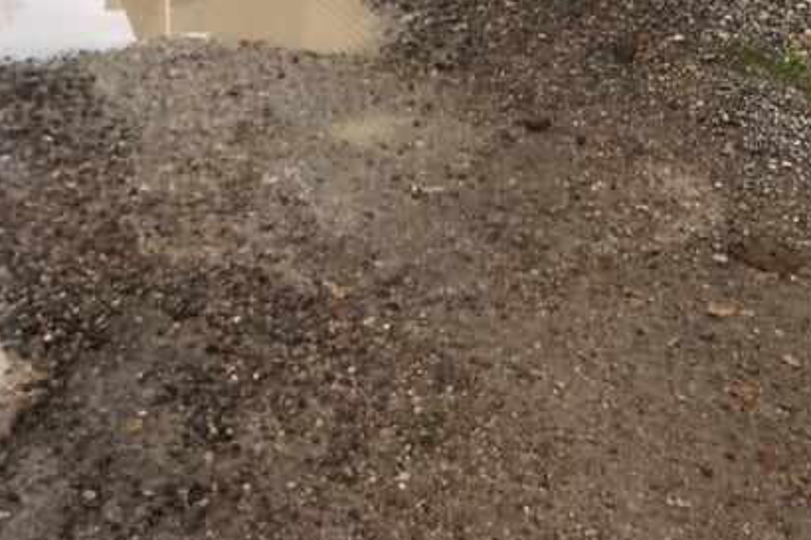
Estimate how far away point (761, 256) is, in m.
4.008
